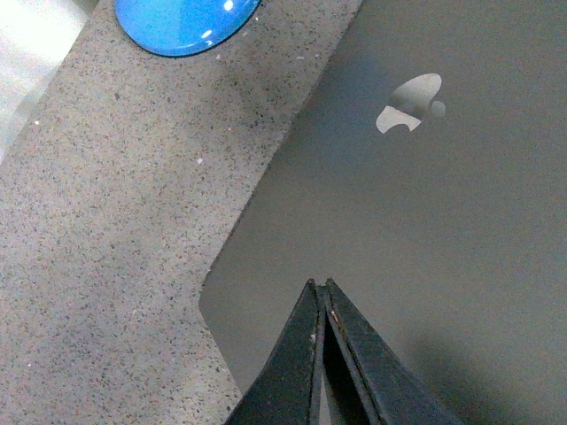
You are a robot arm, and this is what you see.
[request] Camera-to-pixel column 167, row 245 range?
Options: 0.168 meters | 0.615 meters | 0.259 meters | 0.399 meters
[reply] 0.259 meters
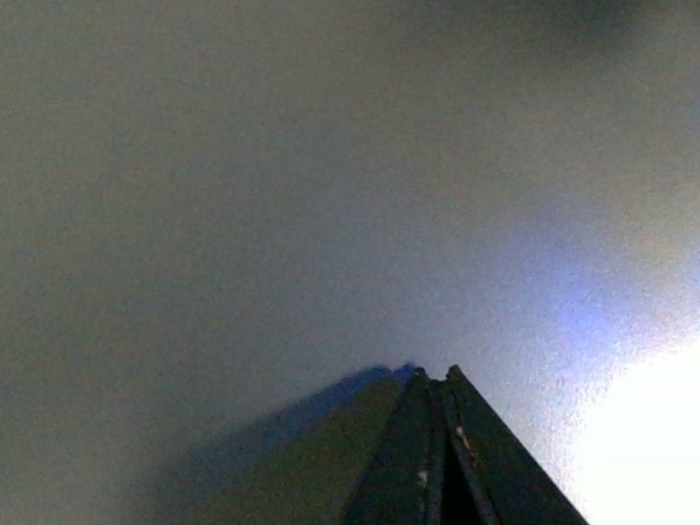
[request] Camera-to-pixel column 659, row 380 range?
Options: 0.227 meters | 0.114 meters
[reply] 0.114 meters
